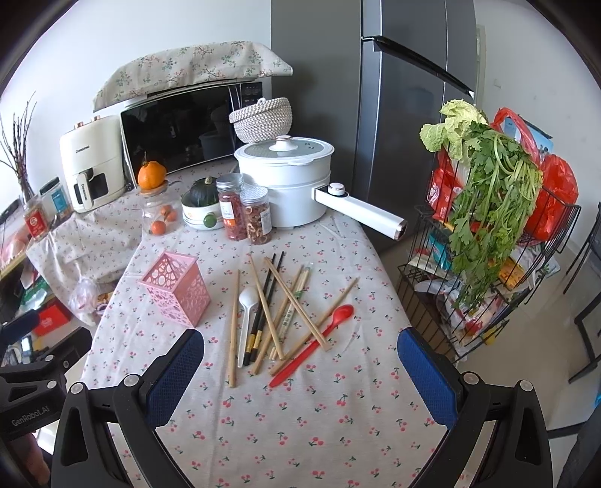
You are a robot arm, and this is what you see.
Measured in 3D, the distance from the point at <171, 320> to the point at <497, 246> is 516 mm.
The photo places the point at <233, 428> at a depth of 230 mm.
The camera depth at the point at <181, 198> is 561 mm.
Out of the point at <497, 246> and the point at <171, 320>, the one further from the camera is the point at <171, 320>.
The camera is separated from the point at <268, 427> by 234 mm.
